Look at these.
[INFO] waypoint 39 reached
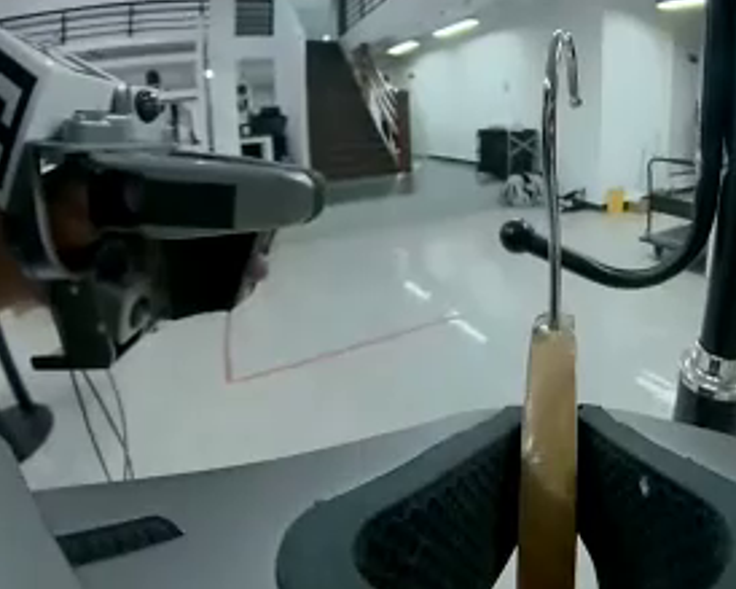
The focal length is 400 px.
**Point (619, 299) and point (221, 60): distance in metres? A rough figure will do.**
~3.8 meters

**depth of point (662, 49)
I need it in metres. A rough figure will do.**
~3.3 meters

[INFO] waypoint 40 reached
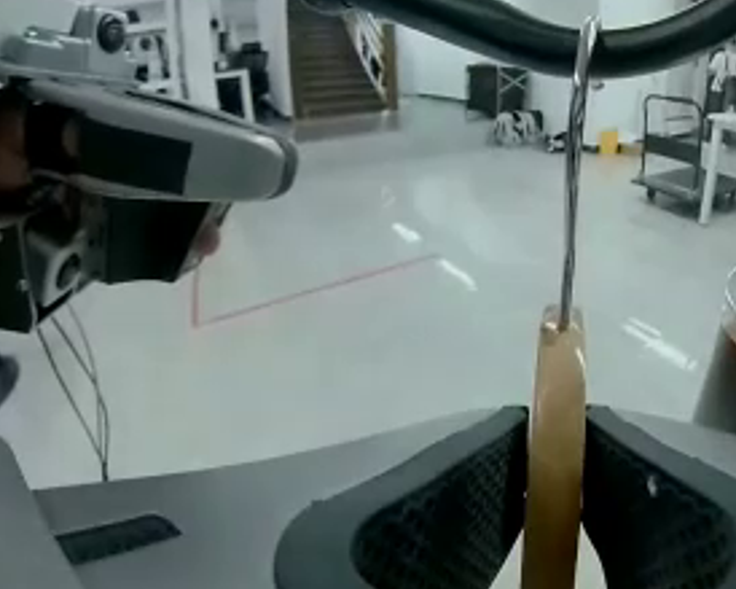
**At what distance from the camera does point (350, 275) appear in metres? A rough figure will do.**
~2.2 meters

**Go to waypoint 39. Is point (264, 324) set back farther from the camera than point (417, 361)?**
Yes

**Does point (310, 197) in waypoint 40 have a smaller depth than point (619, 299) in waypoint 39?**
No

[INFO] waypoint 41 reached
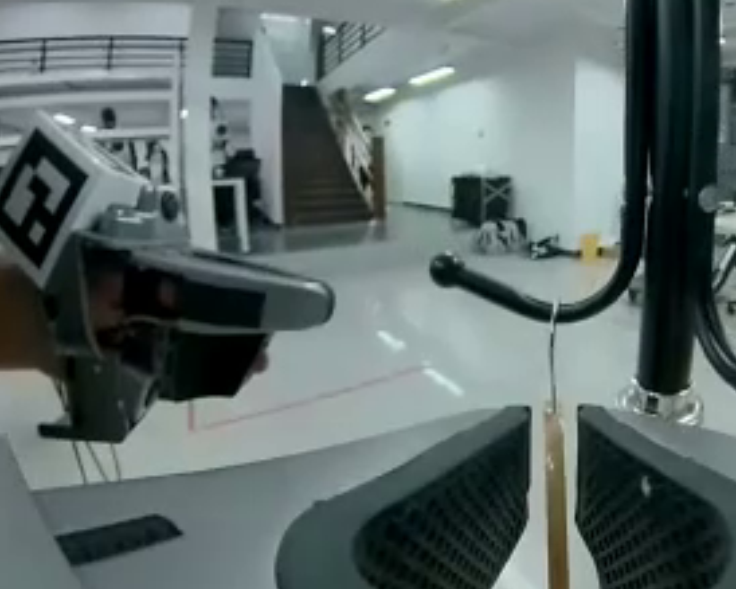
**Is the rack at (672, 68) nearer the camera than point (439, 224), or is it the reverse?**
The rack at (672, 68)

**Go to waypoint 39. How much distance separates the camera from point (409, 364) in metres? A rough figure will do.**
~2.0 meters

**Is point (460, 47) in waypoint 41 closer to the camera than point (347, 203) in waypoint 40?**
No

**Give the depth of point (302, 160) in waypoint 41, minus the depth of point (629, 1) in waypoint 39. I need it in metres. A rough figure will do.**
3.2 meters

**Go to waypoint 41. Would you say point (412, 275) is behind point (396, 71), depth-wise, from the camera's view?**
No

